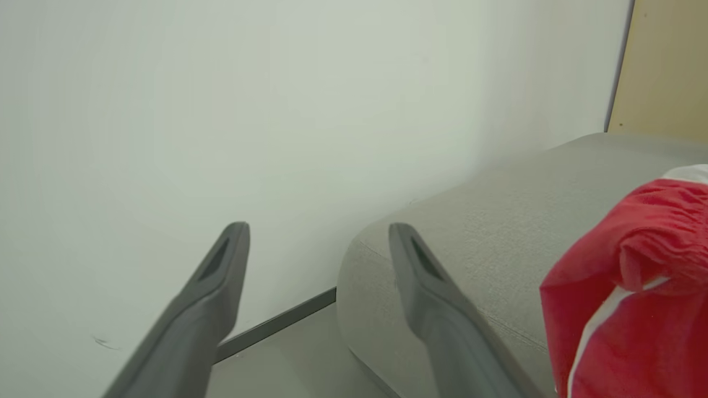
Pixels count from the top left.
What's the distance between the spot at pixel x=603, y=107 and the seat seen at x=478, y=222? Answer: 150.5 cm
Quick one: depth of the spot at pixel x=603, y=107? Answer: 167.8 cm
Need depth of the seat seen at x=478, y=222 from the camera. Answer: 59.7 cm
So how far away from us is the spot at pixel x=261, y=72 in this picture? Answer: 68.1 cm
